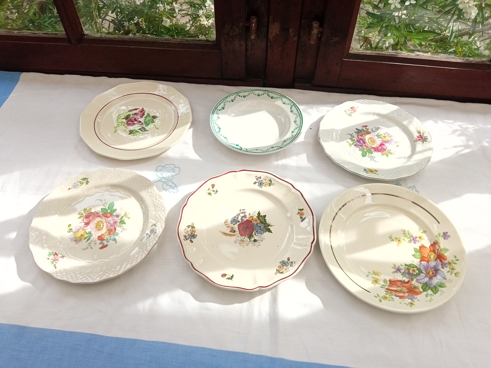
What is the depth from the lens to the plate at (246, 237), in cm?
71.7
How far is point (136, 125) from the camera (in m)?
0.871
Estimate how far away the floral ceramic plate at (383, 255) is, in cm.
69.6
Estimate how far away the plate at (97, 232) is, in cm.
72.1
